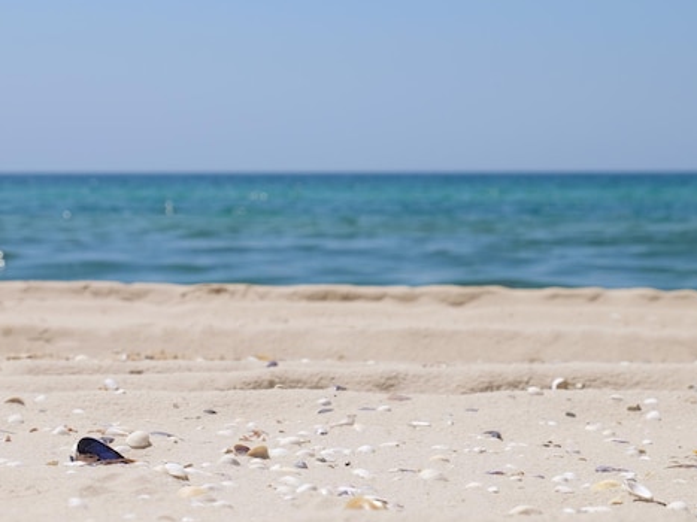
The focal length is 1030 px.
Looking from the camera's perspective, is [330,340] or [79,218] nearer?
[330,340]

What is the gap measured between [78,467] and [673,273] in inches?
367

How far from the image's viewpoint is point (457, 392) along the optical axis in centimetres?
424

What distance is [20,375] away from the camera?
15.2ft

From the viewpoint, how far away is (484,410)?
3767 millimetres

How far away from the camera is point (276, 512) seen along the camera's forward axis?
2.31 metres

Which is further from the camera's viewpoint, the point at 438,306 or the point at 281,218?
the point at 281,218

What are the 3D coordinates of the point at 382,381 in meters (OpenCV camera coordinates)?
(0.14, 0.51, 4.32)

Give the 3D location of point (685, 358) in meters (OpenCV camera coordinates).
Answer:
(1.90, 0.55, 5.79)

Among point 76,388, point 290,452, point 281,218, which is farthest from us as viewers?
point 281,218

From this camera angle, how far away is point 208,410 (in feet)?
12.2

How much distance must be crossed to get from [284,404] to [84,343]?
251 centimetres

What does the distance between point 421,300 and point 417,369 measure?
3.07 m

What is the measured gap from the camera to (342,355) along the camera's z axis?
5771 mm

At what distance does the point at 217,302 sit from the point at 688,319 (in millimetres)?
3279

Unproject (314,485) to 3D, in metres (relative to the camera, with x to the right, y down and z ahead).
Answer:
(-0.09, 0.59, 2.67)

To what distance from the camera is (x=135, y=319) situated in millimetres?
6560

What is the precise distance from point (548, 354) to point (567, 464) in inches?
110

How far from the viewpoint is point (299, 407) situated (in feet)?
12.4

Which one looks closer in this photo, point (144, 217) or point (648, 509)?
point (648, 509)

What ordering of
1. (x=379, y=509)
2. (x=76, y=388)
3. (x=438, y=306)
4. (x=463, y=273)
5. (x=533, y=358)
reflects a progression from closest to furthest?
(x=379, y=509), (x=76, y=388), (x=533, y=358), (x=438, y=306), (x=463, y=273)

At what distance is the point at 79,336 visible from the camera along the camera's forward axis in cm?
606

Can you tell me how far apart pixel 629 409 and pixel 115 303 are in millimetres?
4475
